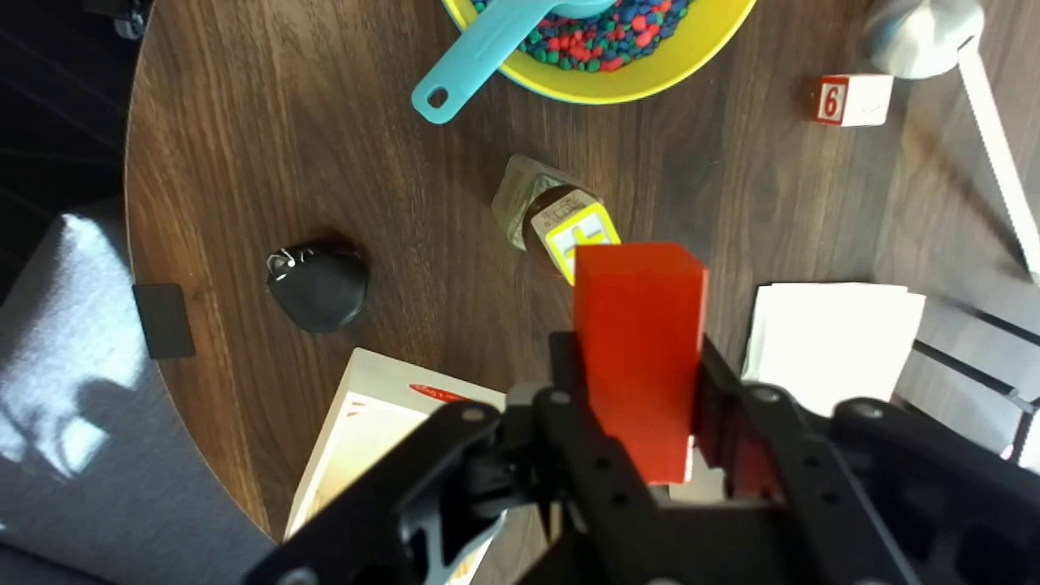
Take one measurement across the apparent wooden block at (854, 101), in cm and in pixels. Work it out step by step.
Physical span ≈ 3.2 cm
Edge pixels: (854, 74), (854, 126)
Span in the image = 126 − 74 = 52 px
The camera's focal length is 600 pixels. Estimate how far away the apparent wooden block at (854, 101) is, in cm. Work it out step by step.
Depth = focal length × physical span / span in the image = 600 × 3.2 / 52 = 36.9 cm
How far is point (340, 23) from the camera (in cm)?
33.7
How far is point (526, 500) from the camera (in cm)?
12.4
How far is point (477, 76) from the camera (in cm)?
27.9
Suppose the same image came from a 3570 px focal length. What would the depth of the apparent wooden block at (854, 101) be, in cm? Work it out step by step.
Depth = focal length × physical span / span in the image = 3570 × 3.2 / 52 = 219.7 cm
